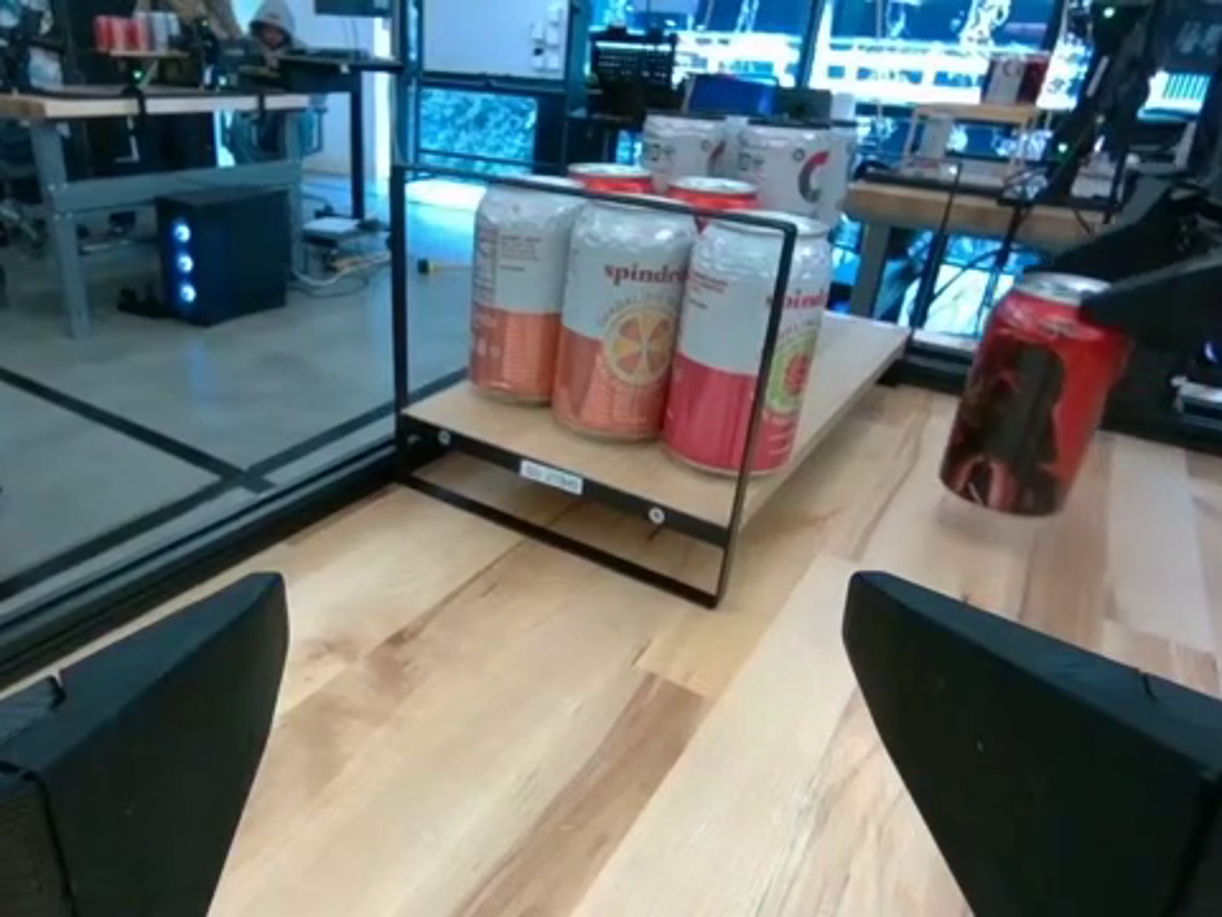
Q: Longest side of the red can near [1047, 370] — how long?
A: 11.5 centimeters
Q: What's the depth to the red can near [1047, 370]?
A: 38.0 centimeters
Q: Between the white Spindrift can near [719, 370] and the red can near [1047, 370], what's the distance?
A: 15.5 centimeters
